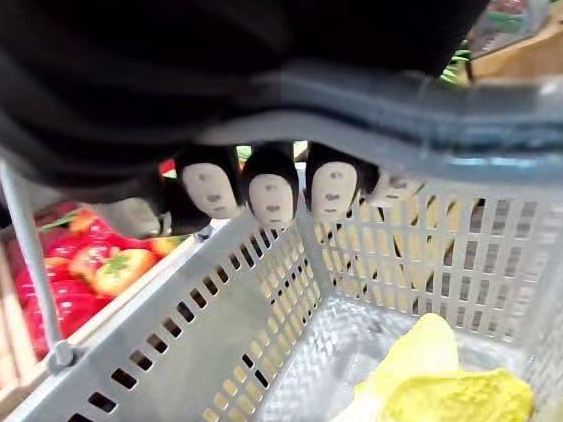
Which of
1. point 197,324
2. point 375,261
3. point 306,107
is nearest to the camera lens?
point 306,107

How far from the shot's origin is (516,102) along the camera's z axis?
0.172 ft

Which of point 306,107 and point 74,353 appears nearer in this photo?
point 306,107

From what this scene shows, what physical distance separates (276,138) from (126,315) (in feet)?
0.51

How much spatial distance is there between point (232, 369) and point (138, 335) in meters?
0.11

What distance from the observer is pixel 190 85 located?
0.182 ft

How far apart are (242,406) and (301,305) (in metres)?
0.11

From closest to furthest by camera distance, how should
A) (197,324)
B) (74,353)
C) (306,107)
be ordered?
1. (306,107)
2. (74,353)
3. (197,324)

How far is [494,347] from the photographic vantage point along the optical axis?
0.27m

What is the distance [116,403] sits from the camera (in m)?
0.17

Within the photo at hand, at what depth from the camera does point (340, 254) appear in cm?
31.6

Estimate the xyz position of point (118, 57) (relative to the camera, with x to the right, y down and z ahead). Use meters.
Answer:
(-0.025, -0.024, 0.048)

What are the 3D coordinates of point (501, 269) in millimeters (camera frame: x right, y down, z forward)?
(170, 46, 236)

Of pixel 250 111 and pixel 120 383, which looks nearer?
pixel 250 111

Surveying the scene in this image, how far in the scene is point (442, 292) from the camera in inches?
10.88

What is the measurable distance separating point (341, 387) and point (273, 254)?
5.60 inches

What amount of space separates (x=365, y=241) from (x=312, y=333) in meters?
0.12

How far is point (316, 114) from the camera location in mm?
63

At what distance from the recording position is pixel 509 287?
238mm

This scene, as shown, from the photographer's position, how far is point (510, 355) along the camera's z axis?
25.8 centimetres

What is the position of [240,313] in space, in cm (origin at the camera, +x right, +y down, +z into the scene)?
(-3.5, 8.8, 25.3)

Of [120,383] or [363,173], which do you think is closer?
[363,173]
